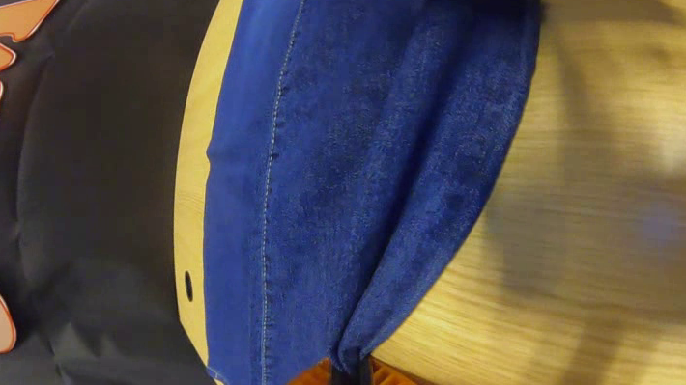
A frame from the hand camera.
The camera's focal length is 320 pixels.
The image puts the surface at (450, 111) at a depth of 107 millimetres.
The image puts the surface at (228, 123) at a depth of 287 millimetres.
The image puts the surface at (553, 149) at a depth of 81 millimetres.
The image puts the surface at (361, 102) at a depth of 146 millimetres.
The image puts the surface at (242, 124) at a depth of 256 millimetres.
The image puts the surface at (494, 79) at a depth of 95 millimetres.
